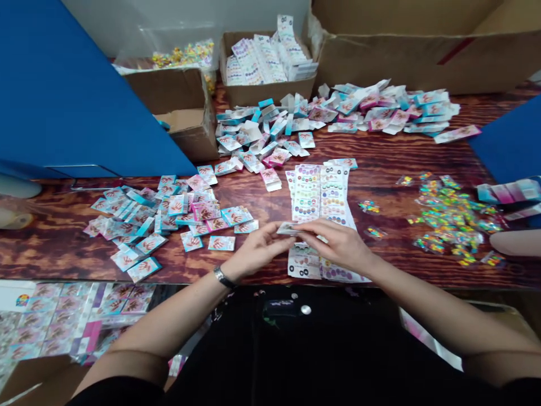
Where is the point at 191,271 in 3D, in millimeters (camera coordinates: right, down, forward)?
(-184, 211, 398)

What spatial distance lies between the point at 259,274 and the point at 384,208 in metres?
0.380

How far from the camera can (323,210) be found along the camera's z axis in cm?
44.3

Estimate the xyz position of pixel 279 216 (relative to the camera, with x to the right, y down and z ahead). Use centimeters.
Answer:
(2.3, 4.8, 46.2)

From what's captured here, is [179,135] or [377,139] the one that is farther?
[377,139]

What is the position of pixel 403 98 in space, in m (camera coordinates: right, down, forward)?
(0.389, -0.408, 0.546)

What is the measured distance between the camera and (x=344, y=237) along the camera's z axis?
0.260 m

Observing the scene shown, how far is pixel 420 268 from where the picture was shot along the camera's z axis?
43.1 cm

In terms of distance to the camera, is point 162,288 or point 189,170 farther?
point 162,288

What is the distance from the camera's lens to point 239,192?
1.585 ft

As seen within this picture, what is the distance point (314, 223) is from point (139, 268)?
16.16 inches

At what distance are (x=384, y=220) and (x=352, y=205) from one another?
0.088m

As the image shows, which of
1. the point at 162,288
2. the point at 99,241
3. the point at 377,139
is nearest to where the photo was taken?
the point at 99,241

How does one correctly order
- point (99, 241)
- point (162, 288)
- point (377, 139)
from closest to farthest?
point (99, 241)
point (162, 288)
point (377, 139)

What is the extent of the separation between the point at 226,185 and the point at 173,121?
15.81 inches

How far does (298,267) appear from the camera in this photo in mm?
387

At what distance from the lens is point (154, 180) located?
0.503 meters

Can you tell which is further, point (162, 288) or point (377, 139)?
point (377, 139)

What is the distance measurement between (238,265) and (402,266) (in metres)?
0.389

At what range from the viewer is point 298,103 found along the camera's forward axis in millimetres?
523

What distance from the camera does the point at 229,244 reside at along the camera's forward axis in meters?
0.409

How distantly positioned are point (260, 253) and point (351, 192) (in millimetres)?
360

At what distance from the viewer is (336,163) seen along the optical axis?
51.6 cm
